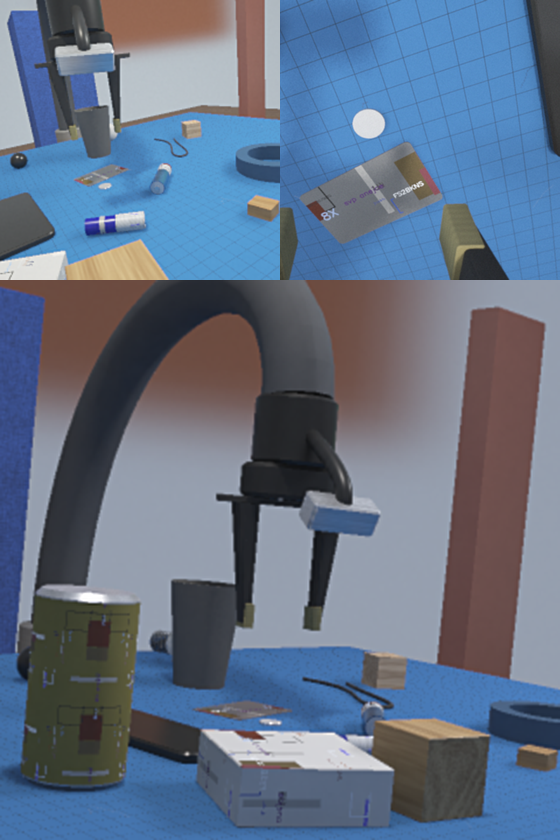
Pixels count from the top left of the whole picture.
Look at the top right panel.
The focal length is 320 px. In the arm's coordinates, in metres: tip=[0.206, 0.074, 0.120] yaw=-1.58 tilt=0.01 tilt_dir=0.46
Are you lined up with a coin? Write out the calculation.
Coin: pixel (369, 123)
Spot straight below the gripper: (367, 128)
Error right in the image ~ 0.001 m
Error up in the image ~ 0.004 m
Image right, in the arm's axes = (cos(yaw), sin(yaw)) = (cos(-1.58), sin(-1.58)) = (-0.009, -1.000)
Image up, in the arm's axes = (-sin(yaw), cos(yaw)) = (1.000, -0.009)
Move = error right * image right + error up * image up = 0.001 * (-0.009, -1.000) + 0.004 * (1.000, -0.009) = (0.004, -0.001) m
New position = tip + move = (0.206, 0.074) + (0.004, -0.001) = (0.210, 0.073) m
Length of the move = sqrt(0.004**2 + (-0.001)**2) = 0.004 m
Lined up (within 0.02 m)? 0.004 < 0.02, so yes
